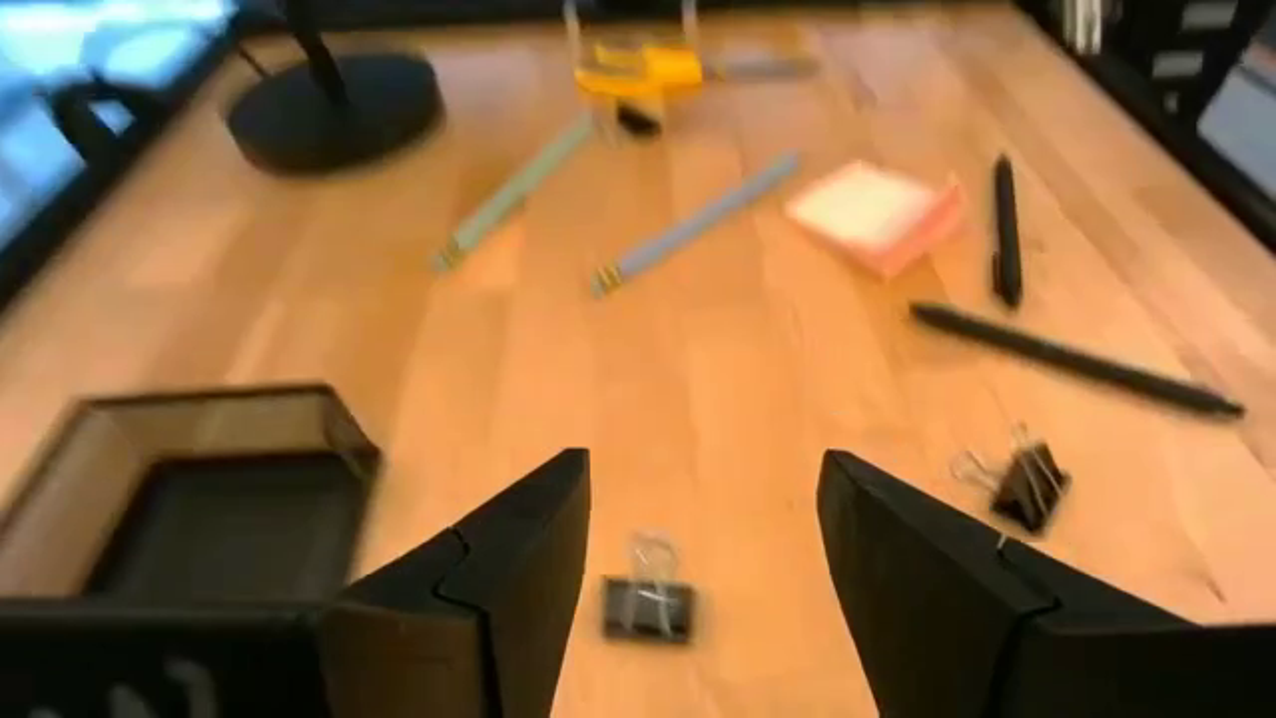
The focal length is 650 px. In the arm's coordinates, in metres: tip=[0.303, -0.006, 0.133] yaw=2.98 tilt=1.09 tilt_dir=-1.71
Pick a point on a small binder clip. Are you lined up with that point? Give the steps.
Small binder clip: pixel (648, 607)
Going straight down, the gripper lands at: (690, 716)
Offset right in the image ≈ -0.014 m
Offset up in the image ≈ 0.037 m
Image right, in the arm's axes = (cos(yaw), sin(yaw)) = (cos(2.98), sin(2.98)) = (-0.987, 0.161)
Image up, in the arm's axes = (-sin(yaw), cos(yaw)) = (-0.161, -0.987)
Move = offset right × image right + offset up × image up = -0.014 × (-0.987, 0.161) + 0.037 × (-0.161, -0.987) = (0.008, -0.039) m
Goal = tip + move = (0.303, -0.006) + (0.008, -0.039) = (0.311, -0.045) m
Distance to move = √(0.008² + (-0.039)²) = 0.040 m
Lined up (within 0.02 m)? 0.040 ≥ 0.02, so no
